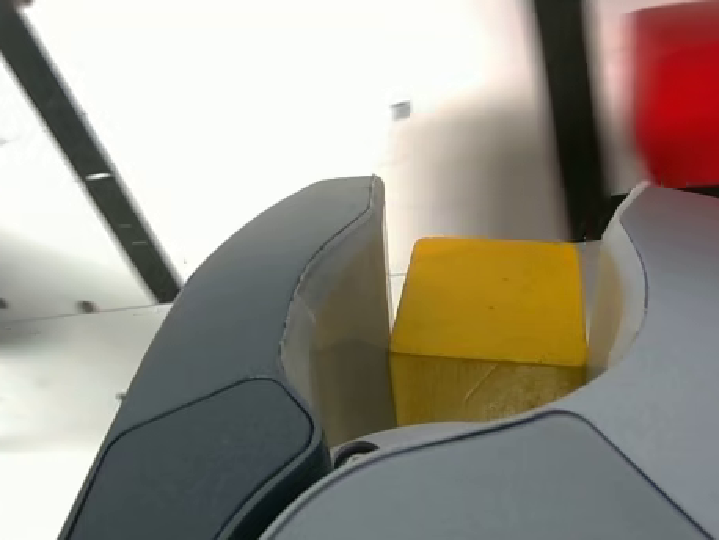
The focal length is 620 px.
**Okay, the spot at (691,143) versus the spot at (542,427): which one's closer to the camera?
A: the spot at (542,427)
B: the spot at (691,143)**
A

**Camera distance of the spot at (545,162)?
A: 12cm
B: 36cm
C: 62cm
D: 21cm**
D

**How far away does the spot at (627,43) sit from the point where this was shot?
A: 18cm
B: 30cm**
A

